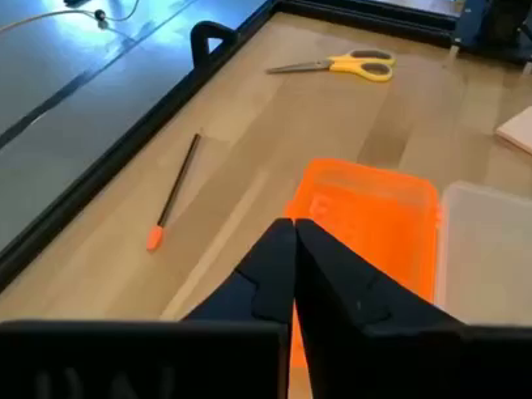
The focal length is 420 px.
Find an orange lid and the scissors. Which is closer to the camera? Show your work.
Orange lid: at (374, 204), depth: about 43.8 cm
Scissors: at (369, 63), depth: about 63.2 cm
Compare the depths: 43.8 < 63.2
Answer: orange lid
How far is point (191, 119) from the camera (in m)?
0.55
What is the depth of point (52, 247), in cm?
41.8
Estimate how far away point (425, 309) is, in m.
0.06
